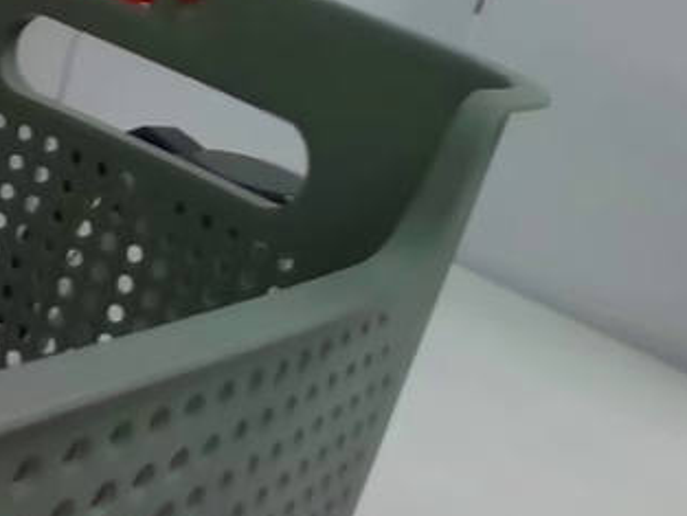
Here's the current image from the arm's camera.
spatial distance the surface at (7, 497) to the surface at (334, 143) = 20 cm.
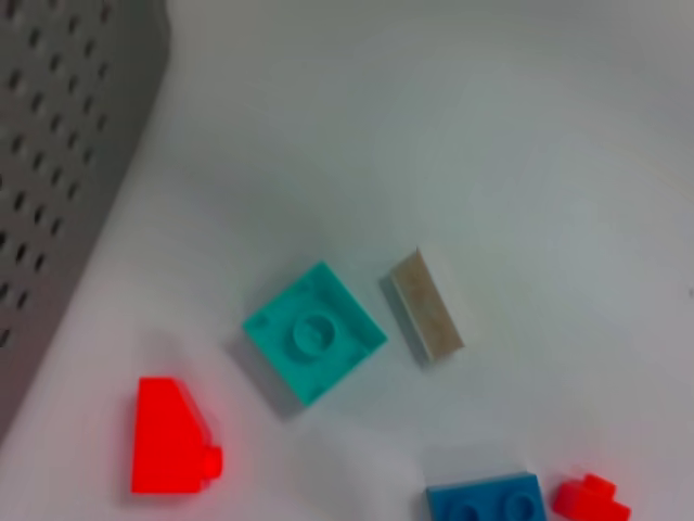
spatial distance the surface at (206, 145) to the surface at (253, 197) = 2 cm.
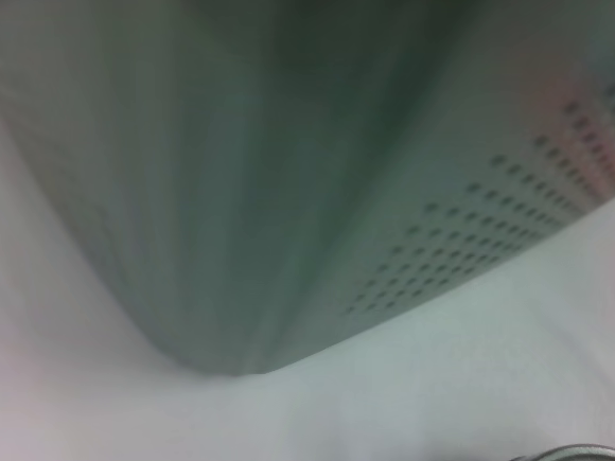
spatial distance the surface at (423, 418) to the surface at (407, 299) = 4 cm.
